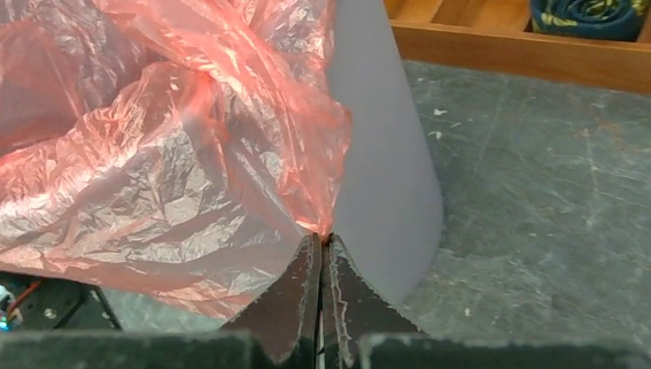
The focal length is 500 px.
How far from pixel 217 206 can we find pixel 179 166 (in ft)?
0.06

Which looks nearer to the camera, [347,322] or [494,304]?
[347,322]

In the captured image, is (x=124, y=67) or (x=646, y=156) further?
(x=646, y=156)

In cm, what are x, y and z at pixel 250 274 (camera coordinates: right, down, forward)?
(-2.7, 3.2, 17.8)

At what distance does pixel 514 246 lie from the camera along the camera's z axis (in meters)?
0.36

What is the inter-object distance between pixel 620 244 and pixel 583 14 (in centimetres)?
18.0

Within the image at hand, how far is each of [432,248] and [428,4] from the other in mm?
275

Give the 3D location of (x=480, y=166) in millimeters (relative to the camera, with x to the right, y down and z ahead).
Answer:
(127, -15, 406)

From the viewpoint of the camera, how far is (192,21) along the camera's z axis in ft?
0.53

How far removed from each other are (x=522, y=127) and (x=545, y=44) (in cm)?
6.7

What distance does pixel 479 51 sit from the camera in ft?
1.41

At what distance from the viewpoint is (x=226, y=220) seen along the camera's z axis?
0.17 meters

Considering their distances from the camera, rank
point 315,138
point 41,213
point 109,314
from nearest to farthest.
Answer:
point 315,138
point 41,213
point 109,314

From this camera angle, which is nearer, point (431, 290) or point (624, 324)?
point (624, 324)

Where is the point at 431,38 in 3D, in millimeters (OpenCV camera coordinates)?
(96, -131, 448)

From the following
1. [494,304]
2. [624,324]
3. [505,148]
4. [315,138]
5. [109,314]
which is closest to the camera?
[315,138]

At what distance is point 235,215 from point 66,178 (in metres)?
0.06

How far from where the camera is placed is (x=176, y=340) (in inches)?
1.31

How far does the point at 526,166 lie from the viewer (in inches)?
15.36

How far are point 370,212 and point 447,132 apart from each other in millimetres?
177

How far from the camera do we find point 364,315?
0.280ft

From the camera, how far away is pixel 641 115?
37.1 cm

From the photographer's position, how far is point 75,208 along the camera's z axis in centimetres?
16.9
